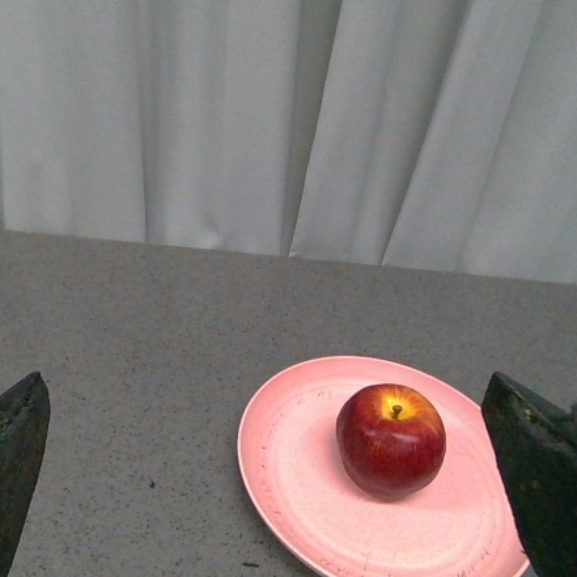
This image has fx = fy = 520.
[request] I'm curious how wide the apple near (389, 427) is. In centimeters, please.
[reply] 8 cm
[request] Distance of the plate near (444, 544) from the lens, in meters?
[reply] 0.37 m
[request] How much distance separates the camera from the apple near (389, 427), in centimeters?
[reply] 37 cm
